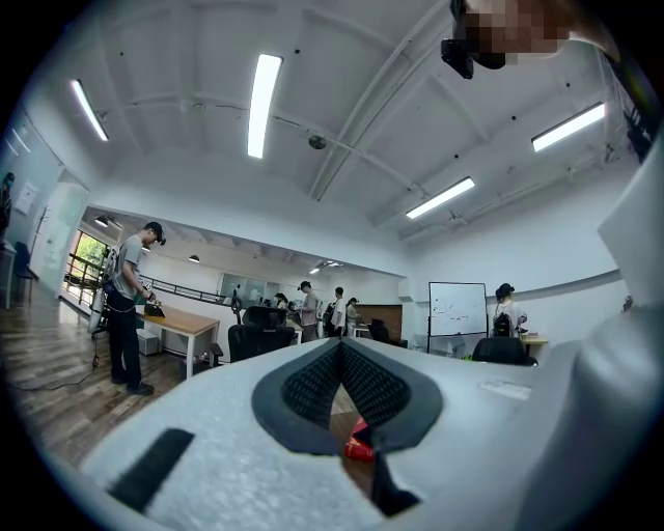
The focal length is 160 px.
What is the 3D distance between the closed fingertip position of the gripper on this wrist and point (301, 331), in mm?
2700

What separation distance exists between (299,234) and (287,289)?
3.17 meters

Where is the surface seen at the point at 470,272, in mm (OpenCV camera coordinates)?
(2671, 168, 2519)

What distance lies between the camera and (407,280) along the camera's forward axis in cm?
376.7

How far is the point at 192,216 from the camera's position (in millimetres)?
2032

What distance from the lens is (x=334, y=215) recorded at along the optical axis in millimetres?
3218

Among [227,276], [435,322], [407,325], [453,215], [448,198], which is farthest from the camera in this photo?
[227,276]

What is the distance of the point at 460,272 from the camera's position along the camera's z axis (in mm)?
2715

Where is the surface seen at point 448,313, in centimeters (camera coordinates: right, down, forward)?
(181.8, 80.1, 212.1)

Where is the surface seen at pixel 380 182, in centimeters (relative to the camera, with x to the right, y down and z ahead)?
(82.1, -148.4, 259.1)

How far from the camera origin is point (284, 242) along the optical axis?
2.67 meters

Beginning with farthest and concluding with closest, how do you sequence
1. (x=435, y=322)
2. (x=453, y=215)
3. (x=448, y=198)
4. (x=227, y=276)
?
(x=227, y=276) → (x=453, y=215) → (x=435, y=322) → (x=448, y=198)

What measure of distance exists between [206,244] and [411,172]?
6.30m

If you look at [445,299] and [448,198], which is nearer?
[448,198]

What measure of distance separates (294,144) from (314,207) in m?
1.25

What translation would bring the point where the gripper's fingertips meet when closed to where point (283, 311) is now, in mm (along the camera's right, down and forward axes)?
(-389, 305, 999)

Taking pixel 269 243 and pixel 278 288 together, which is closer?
pixel 269 243

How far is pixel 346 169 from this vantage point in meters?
2.30

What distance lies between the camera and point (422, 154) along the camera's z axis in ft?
6.17

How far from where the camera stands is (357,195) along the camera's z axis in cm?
302.7

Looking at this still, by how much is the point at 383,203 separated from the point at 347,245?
119.7cm

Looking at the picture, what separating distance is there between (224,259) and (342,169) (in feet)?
15.95

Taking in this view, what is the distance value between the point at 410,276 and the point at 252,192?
13.205 ft

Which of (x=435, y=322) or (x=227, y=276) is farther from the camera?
(x=227, y=276)

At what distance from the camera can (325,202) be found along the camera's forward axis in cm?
318.2

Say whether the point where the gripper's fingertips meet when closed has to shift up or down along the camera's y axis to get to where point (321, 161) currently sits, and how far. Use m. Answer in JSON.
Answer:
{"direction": "up", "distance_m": 1.785}

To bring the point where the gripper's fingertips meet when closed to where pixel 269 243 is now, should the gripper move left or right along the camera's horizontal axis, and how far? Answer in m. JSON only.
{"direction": "left", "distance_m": 1.128}
